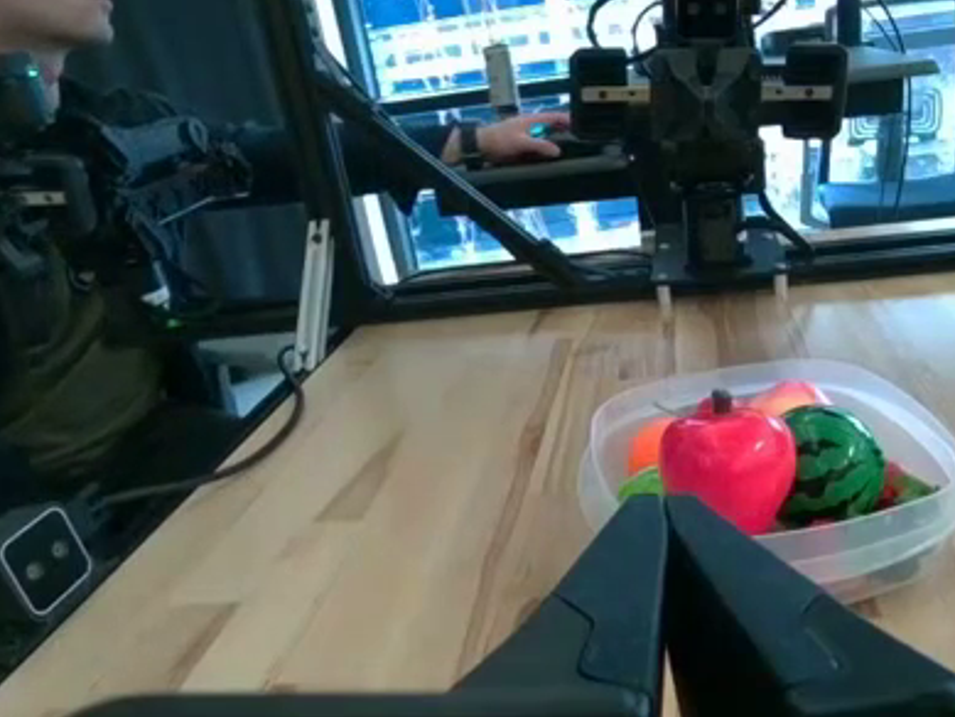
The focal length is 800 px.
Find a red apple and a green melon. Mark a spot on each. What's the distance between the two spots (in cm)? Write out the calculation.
Red apple: pixel (730, 448), depth ≈ 32.4 cm
Green melon: pixel (838, 484), depth ≈ 34.5 cm
Gap in the image plane ≈ 5.3 cm
Depth gap = 34.5 - 32.4 = 2.1 cm
Total distance = sqrt(gap in the image plane^2 + depth gap^2) = sqrt(5.3^2 + 2.1^2) = 5.7 cm
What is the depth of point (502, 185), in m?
1.198
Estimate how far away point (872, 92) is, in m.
1.235
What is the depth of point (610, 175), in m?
1.182
